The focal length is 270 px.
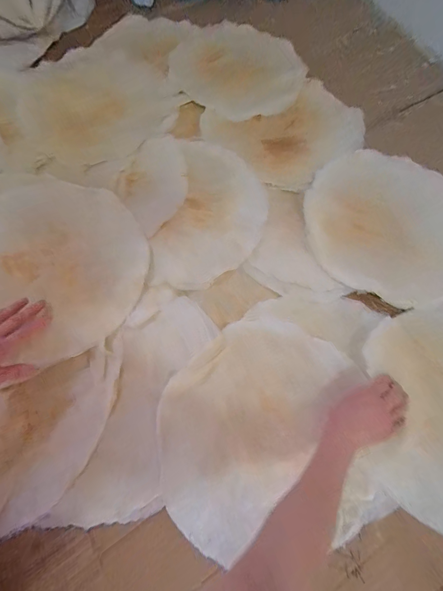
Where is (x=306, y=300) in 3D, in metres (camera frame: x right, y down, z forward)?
(0.155, 0.009, 0.481)

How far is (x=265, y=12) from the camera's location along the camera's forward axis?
715 mm

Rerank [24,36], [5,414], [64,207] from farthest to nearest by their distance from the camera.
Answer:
[24,36] > [64,207] > [5,414]

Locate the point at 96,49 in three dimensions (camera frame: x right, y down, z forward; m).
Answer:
(-0.299, -0.589, 0.637)

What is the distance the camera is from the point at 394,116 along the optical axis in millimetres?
601

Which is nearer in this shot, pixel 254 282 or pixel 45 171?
pixel 254 282

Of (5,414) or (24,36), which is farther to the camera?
(24,36)

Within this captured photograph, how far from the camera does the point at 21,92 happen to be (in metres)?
0.587

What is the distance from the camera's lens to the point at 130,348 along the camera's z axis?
0.451m

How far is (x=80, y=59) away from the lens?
2.080ft

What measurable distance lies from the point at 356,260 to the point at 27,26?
2.893ft

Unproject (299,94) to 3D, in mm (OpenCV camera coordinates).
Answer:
(179, -461, 609)

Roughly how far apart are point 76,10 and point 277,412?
97.6 centimetres

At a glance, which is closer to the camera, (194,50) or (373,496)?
(373,496)

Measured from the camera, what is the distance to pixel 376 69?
2.058ft

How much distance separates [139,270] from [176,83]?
47.1 cm

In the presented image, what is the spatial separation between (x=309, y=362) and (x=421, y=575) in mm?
328

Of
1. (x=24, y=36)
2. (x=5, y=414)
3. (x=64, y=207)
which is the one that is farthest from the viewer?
(x=24, y=36)

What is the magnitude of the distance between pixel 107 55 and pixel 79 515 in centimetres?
92.7

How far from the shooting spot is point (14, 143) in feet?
1.885

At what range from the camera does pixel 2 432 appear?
0.397 meters

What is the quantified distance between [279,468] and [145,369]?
0.261 metres

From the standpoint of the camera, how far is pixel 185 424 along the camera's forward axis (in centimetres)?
42.6
